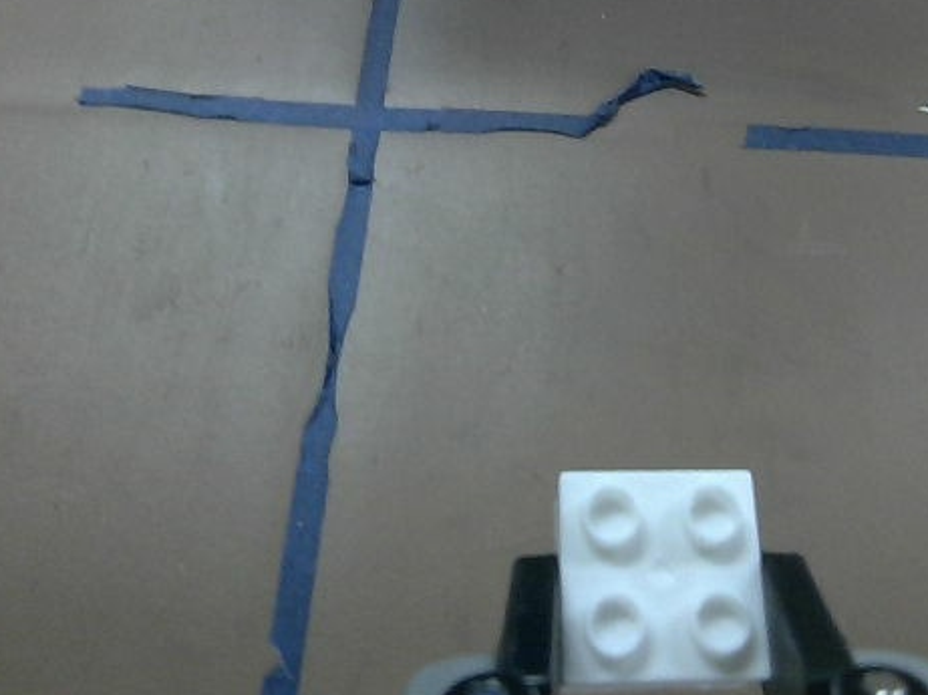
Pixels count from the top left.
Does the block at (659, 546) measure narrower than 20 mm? No
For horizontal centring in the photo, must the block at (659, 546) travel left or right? Left
